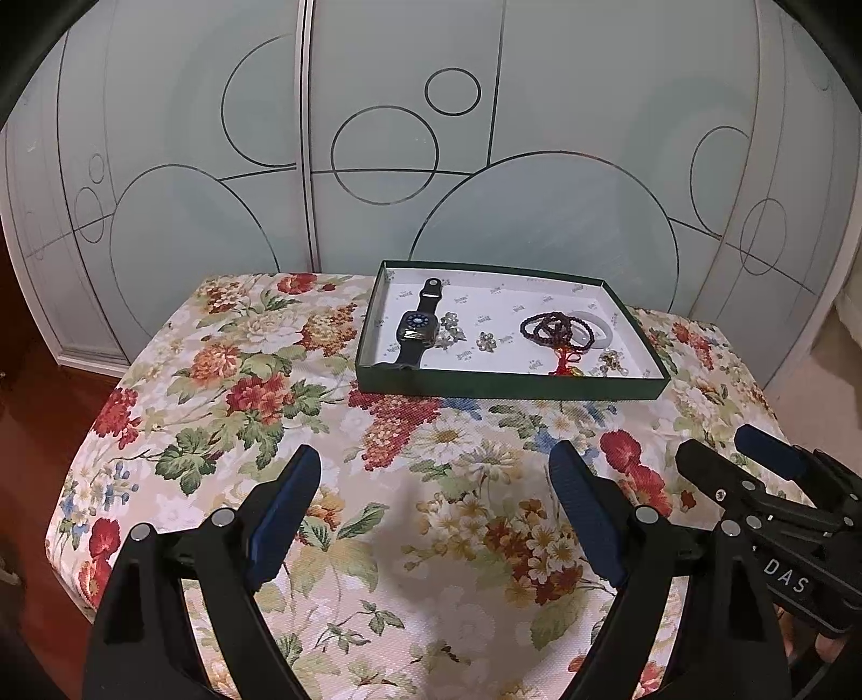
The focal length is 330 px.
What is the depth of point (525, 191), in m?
0.410
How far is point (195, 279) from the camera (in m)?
0.510
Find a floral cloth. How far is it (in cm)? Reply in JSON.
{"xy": [435, 572], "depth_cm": 18.8}
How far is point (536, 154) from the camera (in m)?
0.372
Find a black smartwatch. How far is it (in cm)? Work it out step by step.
Position in the image: (417, 329)
Endpoints: (401, 319), (438, 328)
Size in pixels = √((438 - 401)² + (328 - 319)²) = 38 px
True size ≈ 4.1 cm
Distance = focal length · true size / size in pixels = 330 · 4.1 / 38 = 35.6 cm
